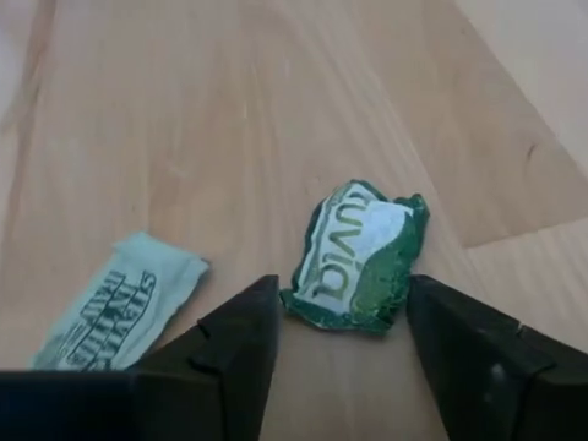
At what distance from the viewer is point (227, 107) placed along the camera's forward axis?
0.157 metres

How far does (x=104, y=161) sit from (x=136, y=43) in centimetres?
6.6

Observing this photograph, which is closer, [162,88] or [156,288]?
[156,288]

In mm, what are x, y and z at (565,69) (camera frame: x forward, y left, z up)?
(149, -104, 58)

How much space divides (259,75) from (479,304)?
0.406ft

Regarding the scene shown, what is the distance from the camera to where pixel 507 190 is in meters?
0.126

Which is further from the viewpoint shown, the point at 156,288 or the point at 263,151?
the point at 263,151

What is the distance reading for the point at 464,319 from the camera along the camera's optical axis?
3.03 inches

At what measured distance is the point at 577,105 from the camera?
14.0 cm

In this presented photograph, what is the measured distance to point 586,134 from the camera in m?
0.134

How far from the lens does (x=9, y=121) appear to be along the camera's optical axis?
16.7 centimetres

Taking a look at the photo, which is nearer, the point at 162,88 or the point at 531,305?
the point at 531,305

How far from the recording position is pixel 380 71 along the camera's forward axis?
0.158 m

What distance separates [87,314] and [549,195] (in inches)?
5.80

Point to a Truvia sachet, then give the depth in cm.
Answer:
(354, 260), 11.2 cm

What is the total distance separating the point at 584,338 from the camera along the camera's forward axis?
10.2 centimetres

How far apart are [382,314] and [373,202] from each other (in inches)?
1.28

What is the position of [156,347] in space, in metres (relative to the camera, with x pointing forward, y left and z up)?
(0.115, 0.040, -0.036)
